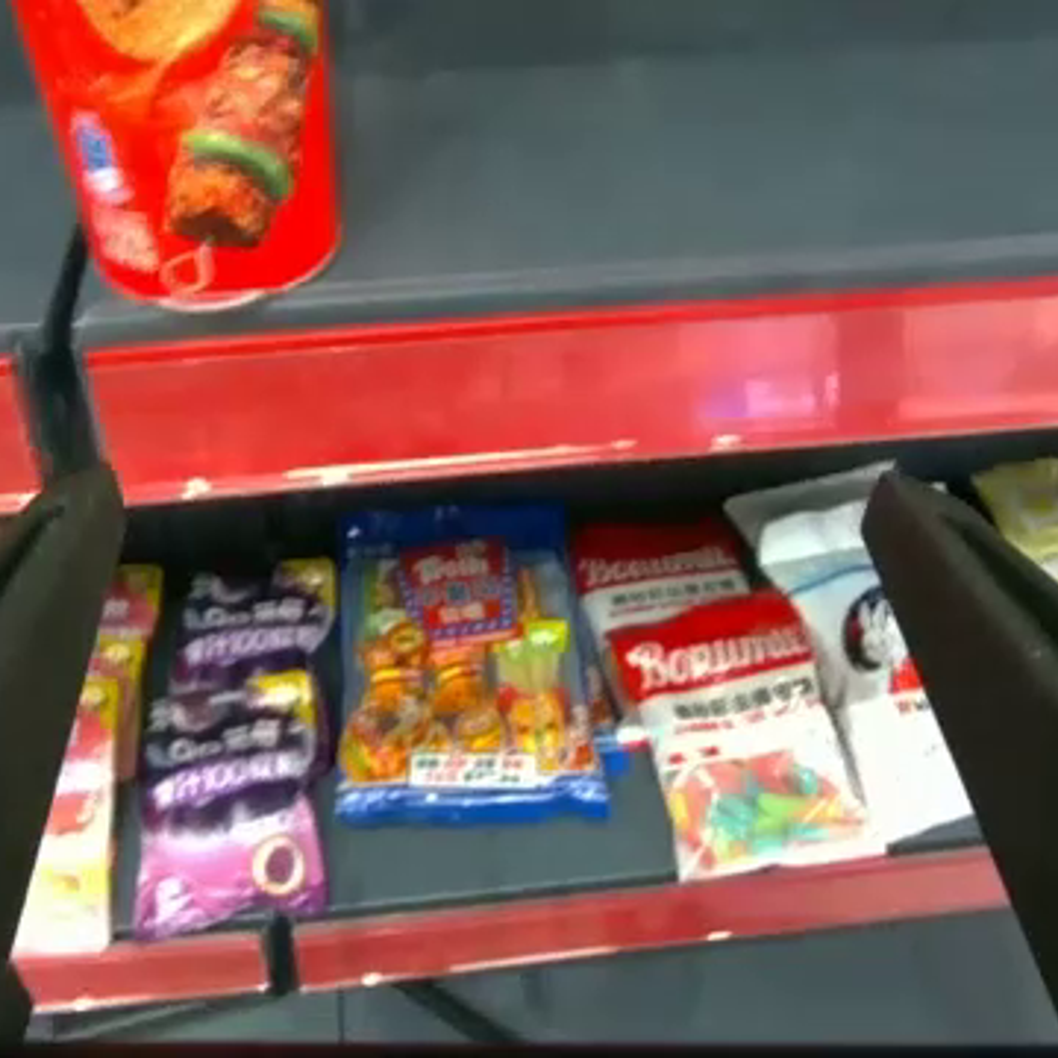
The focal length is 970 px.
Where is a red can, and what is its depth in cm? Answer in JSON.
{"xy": [183, 86], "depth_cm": 19.8}
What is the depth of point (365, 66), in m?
0.326
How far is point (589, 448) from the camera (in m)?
0.245
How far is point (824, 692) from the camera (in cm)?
60.4
